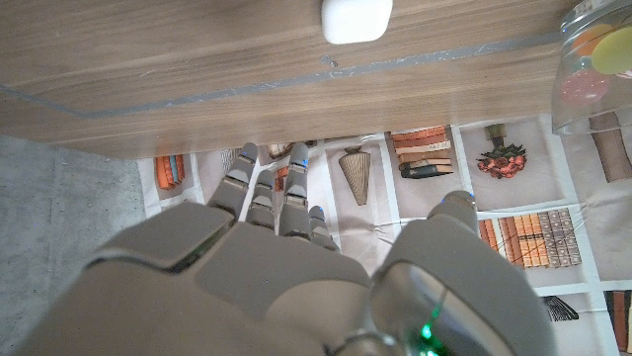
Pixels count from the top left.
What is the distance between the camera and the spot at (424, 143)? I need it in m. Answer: 0.522 m.
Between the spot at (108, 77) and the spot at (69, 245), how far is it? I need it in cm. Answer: 46.7 cm.
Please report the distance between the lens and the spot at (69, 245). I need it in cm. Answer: 50.7 cm.
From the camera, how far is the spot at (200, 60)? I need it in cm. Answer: 25.3 cm.
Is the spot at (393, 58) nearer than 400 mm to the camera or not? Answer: Yes.
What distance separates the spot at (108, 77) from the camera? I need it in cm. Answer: 27.3 cm.
